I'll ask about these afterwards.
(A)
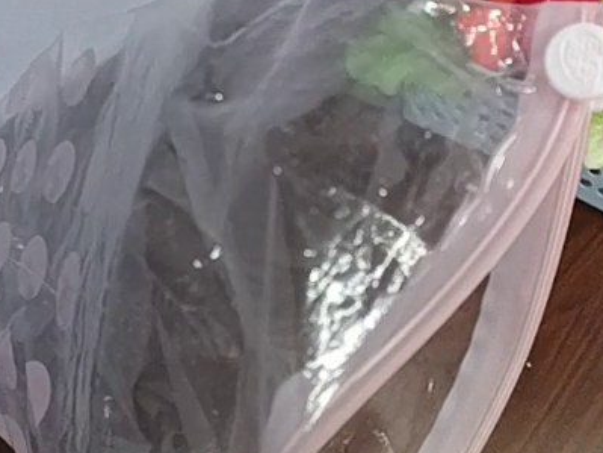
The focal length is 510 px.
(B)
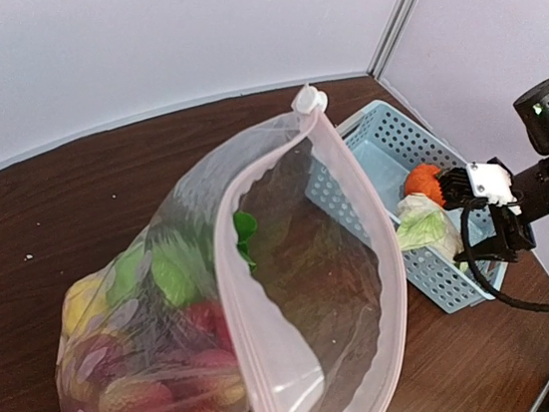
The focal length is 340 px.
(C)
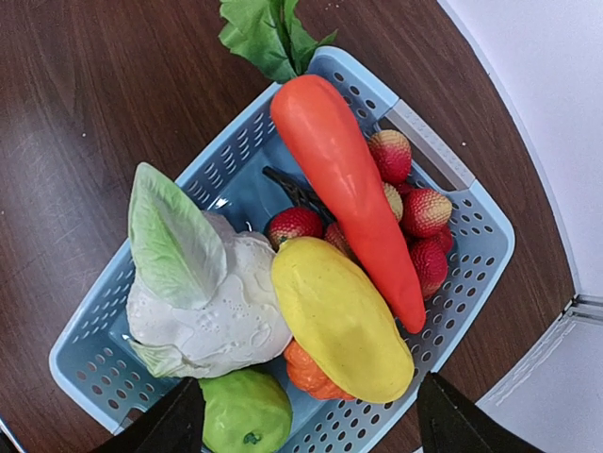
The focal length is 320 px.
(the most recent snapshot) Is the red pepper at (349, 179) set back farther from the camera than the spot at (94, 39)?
no
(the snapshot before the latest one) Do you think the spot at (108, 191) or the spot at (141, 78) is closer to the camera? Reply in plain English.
Of the spot at (141, 78) and the spot at (108, 191), the one nearer the lens is the spot at (108, 191).
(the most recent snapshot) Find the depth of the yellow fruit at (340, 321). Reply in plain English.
In camera coordinates, the yellow fruit at (340, 321) has a depth of 157 millimeters.
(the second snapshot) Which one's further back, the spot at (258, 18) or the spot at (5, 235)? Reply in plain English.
Given the spot at (258, 18) and the spot at (5, 235), the farther one from the lens is the spot at (258, 18).
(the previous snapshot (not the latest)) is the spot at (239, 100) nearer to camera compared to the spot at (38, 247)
no
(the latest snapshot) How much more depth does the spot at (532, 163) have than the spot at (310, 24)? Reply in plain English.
The depth of the spot at (532, 163) exceeds that of the spot at (310, 24) by 46 millimeters.
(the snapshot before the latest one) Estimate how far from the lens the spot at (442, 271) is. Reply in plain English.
The spot at (442, 271) is at a depth of 357 millimeters.
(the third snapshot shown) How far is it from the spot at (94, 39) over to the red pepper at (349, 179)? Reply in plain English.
distance from the spot at (94, 39) to the red pepper at (349, 179) is roughly 296 millimeters
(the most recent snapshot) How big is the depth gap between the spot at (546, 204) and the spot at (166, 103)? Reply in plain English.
From the camera, the spot at (546, 204) is more distant than the spot at (166, 103) by 77 millimeters.
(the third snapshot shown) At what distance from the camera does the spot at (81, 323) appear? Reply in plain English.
From the lens, the spot at (81, 323) is about 161 millimeters away.
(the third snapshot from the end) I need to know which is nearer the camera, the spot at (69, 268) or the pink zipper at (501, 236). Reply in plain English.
The nearer to the camera, of the spot at (69, 268) and the pink zipper at (501, 236), is the pink zipper at (501, 236).
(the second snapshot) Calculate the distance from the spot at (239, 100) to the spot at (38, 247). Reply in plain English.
The segment joining the spot at (239, 100) and the spot at (38, 247) has a length of 405 millimeters.
